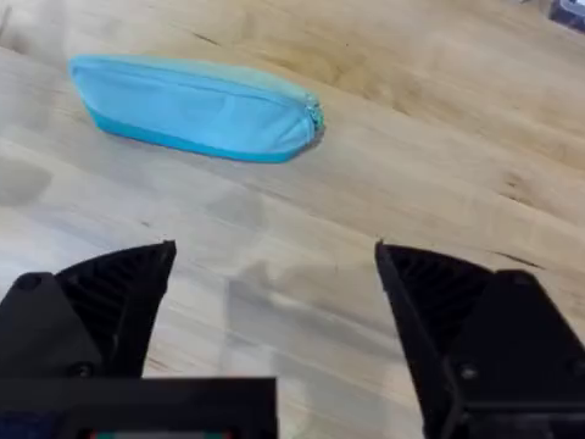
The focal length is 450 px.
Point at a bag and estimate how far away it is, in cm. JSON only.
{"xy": [195, 106], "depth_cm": 40.6}
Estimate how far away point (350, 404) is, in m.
0.451
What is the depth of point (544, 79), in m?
0.487
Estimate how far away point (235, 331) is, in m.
0.457
